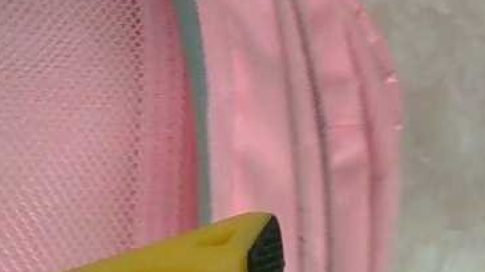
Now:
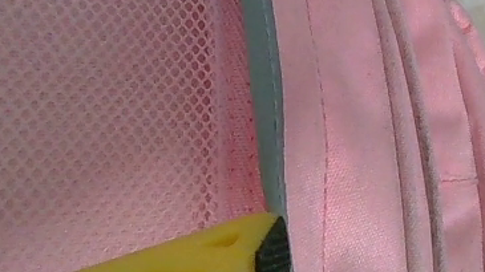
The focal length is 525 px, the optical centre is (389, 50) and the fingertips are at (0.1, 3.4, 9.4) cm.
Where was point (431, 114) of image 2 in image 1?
[322, 73]
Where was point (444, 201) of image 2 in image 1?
[334, 141]
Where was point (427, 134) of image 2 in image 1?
[316, 86]
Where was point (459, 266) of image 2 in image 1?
[347, 193]
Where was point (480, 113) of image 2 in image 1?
[366, 75]
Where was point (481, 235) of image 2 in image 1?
[368, 171]
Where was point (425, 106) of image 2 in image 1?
[318, 66]
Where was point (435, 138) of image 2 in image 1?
[326, 92]
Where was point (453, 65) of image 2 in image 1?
[344, 36]
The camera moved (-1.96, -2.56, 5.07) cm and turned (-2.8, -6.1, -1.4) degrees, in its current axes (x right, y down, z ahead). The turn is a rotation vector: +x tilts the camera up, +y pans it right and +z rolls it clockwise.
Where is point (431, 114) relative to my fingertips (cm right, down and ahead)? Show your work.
In image 1: (322, 73)
Lens distortion: small
With the camera's turn undone = (322, 73) rotated by (2.8, 6.1, 1.4) degrees = (378, 46)
Parallax in y = 46 − 114 = -68 px
Pixels from centre = 46 − 50 = -4 px
Depth = (focal length × move down − pixels from centre × move ahead) / parallax = (525 × (-2.56) − (-4) × 5.07) / (-68) = (-1344 − (-20.28)) / (-68) = -1323.72 / (-68) = 19.5 cm
Right of the camera = (x − centre x) × depth / focal length = (431 − 389) × 19.5 / 525 = 1.6 cm
Down from the camera = (y − centre y) × depth / focal length = (114 − 50) × 19.5 / 525 = 2.4 cm
Offset = (right, down, depth) − fingertips = (1.6, 2.4, 19.5) − (0.1, 3.4, 9.4) = (1.5, -1.0, 10.1) cm
If I closed now, would that point be between the fingertips? no
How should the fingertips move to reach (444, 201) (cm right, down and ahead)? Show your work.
In image 1: (334, 141)
Lens distortion: small
With the camera's turn undone = (334, 141) rotated by (2.8, 6.1, 1.4) degrees = (388, 114)
Parallax in y = 114 − 201 = -87 px
Pixels from centre = 114 − 50 = 64 px
Depth = (focal length × move down − pixels from centre × move ahead) / parallax = (525 × (-2.56) − 64 × 5.07) / (-87) = (-1344 − 324.48) / (-87) = -1668.48 / (-87) = 19.2 cm
Right of the camera = (x − centre x) × depth / focal length = (444 − 389) × 19.2 / 525 = 2.0 cm
Down from the camera = (y − centre y) × depth / focal length = (201 − 50) × 19.2 / 525 = 5.5 cm
Offset = (right, down, depth) − fingertips = (2.0, 5.5, 19.2) − (0.1, 3.4, 9.4) = (1.9, 2.1, 9.8) cm
If I closed now, would that point be between the fingertips? no
